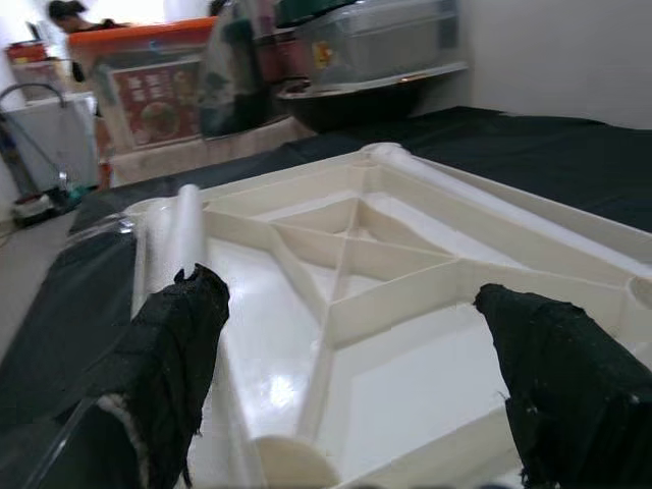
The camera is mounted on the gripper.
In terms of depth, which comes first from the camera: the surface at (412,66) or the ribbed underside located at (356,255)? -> The ribbed underside located at (356,255) is nearer.
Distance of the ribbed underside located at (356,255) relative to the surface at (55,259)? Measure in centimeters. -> They're about 37.0 centimeters apart.
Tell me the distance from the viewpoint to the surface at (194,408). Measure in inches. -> About 3.3 inches from the camera.
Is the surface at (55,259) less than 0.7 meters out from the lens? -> Yes
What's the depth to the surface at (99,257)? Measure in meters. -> Depth: 0.463 meters.
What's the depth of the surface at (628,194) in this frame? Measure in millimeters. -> Maybe 410 millimeters.
